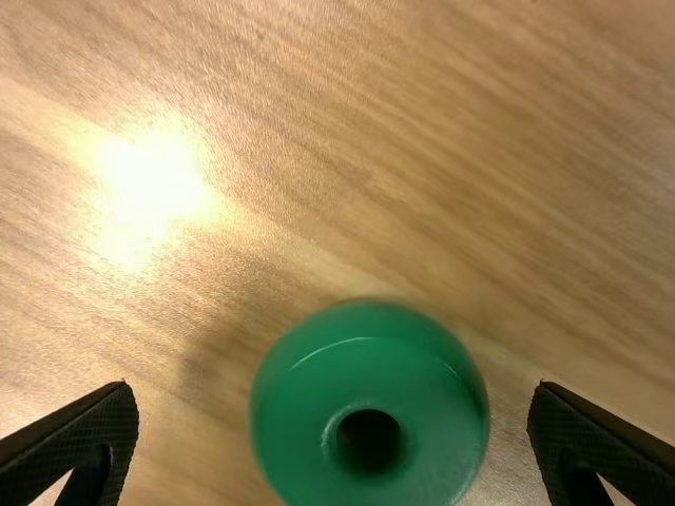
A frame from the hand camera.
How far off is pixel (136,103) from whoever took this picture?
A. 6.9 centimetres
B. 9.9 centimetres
B
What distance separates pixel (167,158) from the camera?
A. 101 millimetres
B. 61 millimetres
A
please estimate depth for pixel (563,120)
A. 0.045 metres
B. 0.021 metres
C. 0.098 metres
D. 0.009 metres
C
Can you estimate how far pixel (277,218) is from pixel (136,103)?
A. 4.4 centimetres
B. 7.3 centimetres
A
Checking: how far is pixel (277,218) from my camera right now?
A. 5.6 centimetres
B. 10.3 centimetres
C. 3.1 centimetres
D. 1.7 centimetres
B
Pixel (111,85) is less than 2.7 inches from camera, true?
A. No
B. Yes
A
